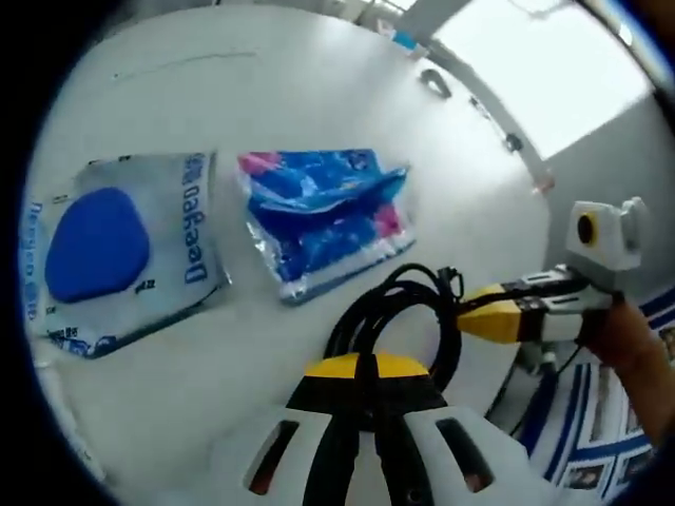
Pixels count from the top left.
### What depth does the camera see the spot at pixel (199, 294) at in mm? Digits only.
96

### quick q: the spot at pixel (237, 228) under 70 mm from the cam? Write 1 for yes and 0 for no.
0

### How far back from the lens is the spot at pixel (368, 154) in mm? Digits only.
198

